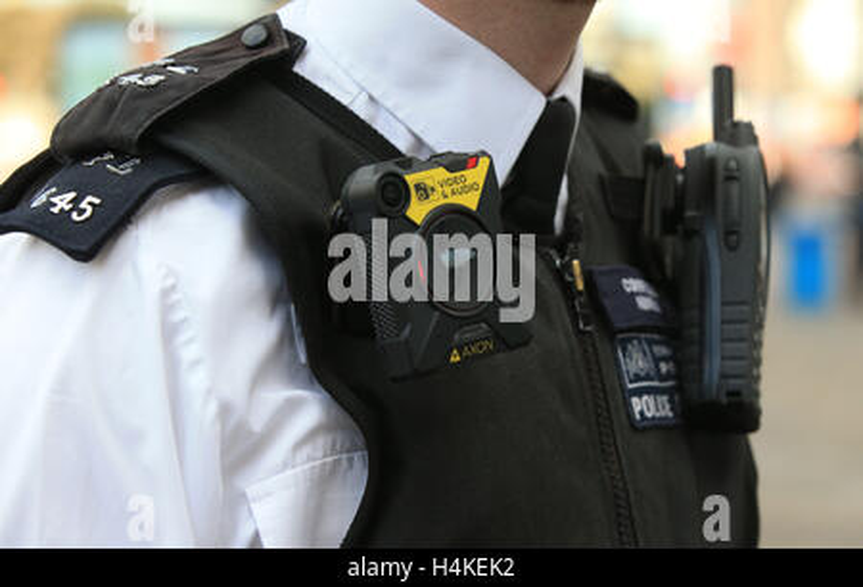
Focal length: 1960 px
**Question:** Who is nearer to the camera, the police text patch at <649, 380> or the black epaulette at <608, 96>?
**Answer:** The police text patch.

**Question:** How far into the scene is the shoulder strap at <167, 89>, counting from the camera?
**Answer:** 810 millimetres.

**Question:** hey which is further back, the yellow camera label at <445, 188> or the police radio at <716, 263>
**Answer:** The police radio.

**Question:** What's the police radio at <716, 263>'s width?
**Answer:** 53 millimetres.

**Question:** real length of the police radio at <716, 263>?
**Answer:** 172 millimetres.

